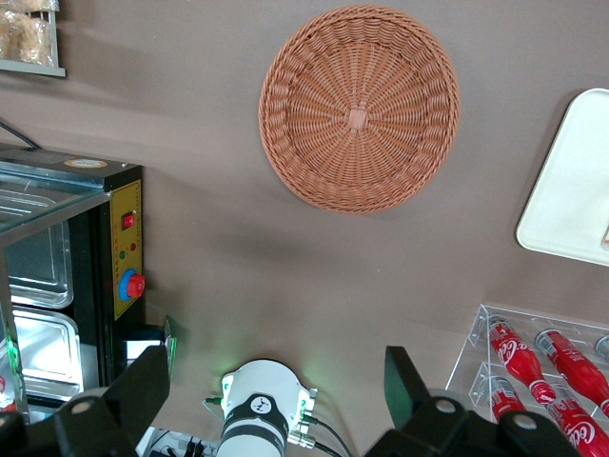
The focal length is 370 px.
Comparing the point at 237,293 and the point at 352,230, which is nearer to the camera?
the point at 352,230

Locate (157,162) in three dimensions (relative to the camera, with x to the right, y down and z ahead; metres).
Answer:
(-0.262, -0.125, 0.644)

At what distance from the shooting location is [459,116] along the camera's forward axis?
53.0cm

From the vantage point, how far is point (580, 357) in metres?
0.624

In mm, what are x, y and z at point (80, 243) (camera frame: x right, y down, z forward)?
(-340, 15, 550)

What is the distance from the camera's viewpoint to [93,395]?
11.2 centimetres

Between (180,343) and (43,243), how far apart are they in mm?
321

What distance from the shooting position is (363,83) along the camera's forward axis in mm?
565

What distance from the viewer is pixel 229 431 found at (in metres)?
0.620

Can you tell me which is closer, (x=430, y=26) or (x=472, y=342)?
(x=430, y=26)

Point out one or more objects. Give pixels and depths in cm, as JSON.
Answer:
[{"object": "red button", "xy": [127, 220], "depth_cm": 61.7}, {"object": "basket", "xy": [361, 108], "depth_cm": 57.6}]

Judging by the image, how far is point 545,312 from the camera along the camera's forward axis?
68.6cm

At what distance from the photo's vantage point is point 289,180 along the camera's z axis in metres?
0.577

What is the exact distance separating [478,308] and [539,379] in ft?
0.514

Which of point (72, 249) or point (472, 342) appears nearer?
point (72, 249)

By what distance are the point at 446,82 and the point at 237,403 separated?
63.5 centimetres

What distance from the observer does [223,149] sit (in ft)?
2.059

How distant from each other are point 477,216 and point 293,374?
465mm
